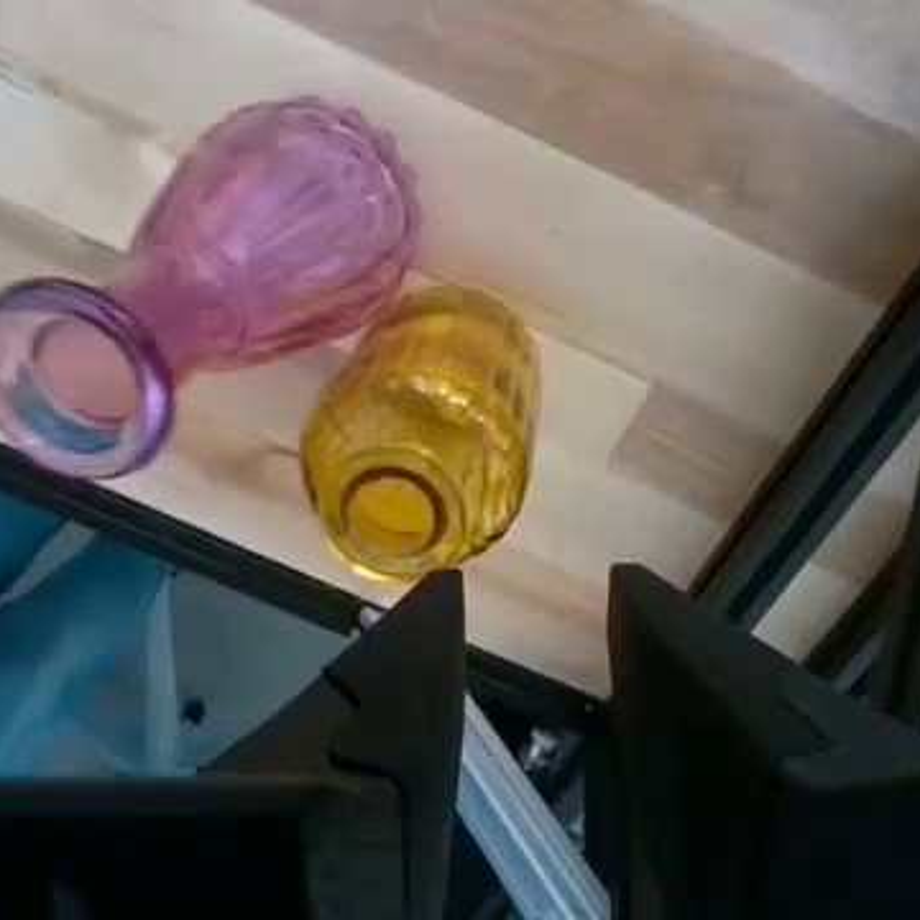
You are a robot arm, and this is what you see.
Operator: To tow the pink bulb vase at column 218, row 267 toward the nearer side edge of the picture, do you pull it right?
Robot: no
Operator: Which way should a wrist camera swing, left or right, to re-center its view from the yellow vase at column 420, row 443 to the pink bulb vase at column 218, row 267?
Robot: left
